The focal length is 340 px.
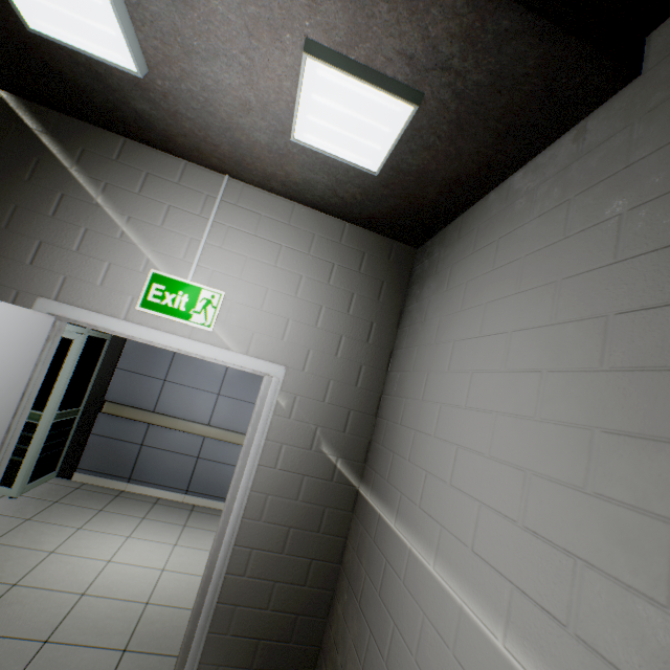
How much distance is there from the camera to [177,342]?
216cm

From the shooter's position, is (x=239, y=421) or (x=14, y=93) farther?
(x=239, y=421)

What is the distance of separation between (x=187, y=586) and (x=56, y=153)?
3702 mm

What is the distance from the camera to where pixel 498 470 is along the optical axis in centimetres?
119

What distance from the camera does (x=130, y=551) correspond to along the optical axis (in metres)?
3.46

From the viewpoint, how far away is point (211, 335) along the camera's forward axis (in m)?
2.23

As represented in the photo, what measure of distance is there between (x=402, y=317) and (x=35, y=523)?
14.0ft

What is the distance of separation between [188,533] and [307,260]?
377 cm

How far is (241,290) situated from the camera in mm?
2311

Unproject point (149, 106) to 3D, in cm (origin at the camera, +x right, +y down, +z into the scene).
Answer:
(-105, -129, 190)

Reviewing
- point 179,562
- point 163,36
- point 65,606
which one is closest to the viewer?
point 163,36

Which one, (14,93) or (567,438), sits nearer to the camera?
(567,438)

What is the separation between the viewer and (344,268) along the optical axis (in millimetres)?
2502

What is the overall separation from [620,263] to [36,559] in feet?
15.0

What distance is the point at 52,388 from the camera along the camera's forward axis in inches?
160

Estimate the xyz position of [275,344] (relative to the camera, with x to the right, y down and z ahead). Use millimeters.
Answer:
(-410, 69, 2322)

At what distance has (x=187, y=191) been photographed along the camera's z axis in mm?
2307

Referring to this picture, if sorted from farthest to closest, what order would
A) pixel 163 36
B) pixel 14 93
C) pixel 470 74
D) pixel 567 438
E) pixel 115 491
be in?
pixel 115 491 > pixel 14 93 > pixel 163 36 > pixel 470 74 > pixel 567 438

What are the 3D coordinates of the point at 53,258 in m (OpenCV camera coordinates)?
(-1.74, -0.48, 2.07)

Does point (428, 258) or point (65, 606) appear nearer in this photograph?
point (428, 258)

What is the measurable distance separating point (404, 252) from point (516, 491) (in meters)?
1.92

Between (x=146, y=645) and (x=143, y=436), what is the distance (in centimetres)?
301

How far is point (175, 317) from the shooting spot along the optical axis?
216 cm
